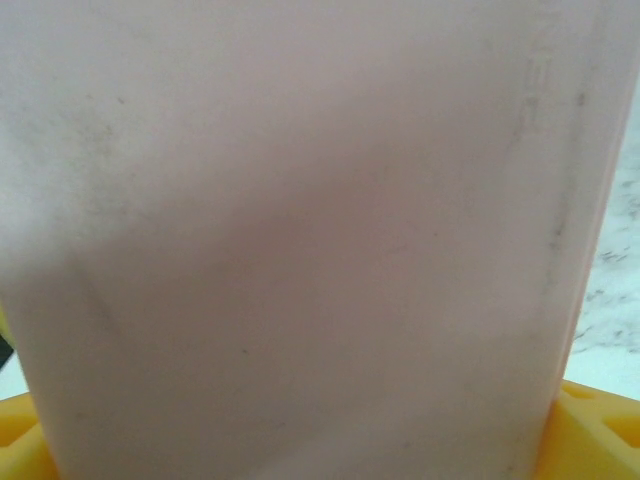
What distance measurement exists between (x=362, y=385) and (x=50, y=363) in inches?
1.83

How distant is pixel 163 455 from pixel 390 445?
0.121 ft

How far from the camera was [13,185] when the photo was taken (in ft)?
0.16

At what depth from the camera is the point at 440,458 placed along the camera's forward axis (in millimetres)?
66

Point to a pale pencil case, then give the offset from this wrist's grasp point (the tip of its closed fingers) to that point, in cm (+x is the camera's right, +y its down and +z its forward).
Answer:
[300,220], offset (-0.3, -3.9, -4.0)

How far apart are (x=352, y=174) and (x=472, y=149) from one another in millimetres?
17

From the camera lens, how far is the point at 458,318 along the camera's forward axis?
0.06 meters

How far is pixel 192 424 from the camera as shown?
6.1 centimetres

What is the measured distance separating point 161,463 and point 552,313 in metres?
0.07

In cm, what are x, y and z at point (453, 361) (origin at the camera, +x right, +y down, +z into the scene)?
(2.1, 1.8, 6.1)

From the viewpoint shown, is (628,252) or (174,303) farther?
(628,252)

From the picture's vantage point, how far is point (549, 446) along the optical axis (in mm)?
65

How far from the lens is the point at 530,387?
6.4 centimetres

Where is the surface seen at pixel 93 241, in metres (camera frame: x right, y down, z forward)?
(-0.031, 0.000, 0.053)

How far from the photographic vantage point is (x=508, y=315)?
0.197 ft

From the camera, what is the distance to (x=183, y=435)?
6.1cm

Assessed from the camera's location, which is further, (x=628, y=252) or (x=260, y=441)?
(x=628, y=252)
